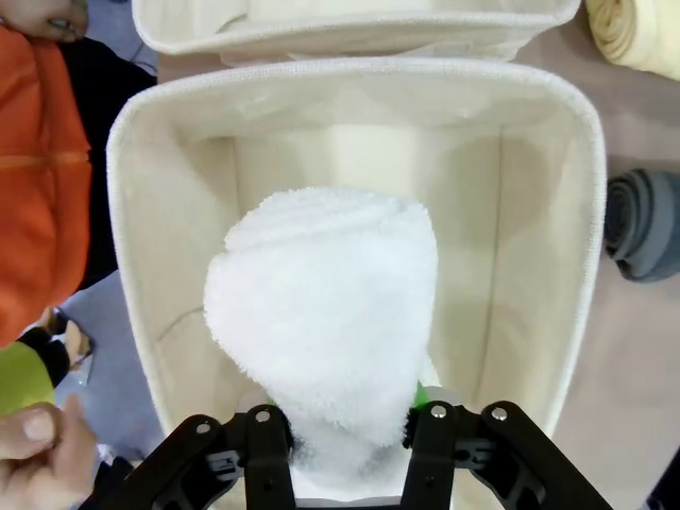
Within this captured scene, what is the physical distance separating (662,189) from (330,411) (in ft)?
0.824

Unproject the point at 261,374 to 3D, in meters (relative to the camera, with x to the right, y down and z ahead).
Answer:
(-0.022, 0.033, 0.106)

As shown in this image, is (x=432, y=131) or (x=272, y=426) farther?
(x=432, y=131)

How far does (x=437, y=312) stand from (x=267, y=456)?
23.1 centimetres

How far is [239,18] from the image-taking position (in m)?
0.230

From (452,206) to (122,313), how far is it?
1460 mm

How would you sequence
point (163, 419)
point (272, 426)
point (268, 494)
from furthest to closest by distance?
point (163, 419)
point (272, 426)
point (268, 494)

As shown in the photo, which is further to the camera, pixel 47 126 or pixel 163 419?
pixel 47 126

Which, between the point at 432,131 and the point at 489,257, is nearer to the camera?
the point at 432,131

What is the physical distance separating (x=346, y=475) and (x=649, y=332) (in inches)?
13.34

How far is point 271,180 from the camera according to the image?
279 mm

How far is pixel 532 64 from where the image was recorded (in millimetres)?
231

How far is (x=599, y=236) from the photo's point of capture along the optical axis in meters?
0.138

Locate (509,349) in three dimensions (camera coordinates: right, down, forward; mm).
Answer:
(119, 61, 247)

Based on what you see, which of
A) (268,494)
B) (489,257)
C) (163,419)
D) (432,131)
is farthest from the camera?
(489,257)

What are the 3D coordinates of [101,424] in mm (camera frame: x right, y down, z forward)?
(-1226, 840, 1596)

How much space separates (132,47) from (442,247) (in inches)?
49.88

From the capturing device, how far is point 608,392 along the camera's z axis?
308 millimetres

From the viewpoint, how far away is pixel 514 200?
0.770 ft

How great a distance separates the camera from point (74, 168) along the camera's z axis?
1.110 feet

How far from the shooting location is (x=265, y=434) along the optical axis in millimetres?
97

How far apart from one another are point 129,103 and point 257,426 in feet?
0.479

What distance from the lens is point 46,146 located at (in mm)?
296
